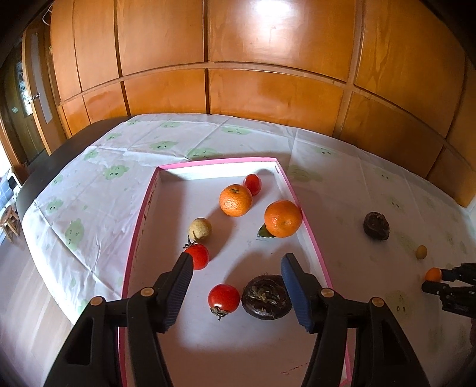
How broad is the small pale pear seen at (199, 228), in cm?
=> 2.6 cm
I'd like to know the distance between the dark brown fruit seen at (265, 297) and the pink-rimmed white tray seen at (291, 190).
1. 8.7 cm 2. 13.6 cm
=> 2. 13.6 cm
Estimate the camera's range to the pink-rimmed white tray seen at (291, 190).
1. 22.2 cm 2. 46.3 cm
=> 1. 22.2 cm
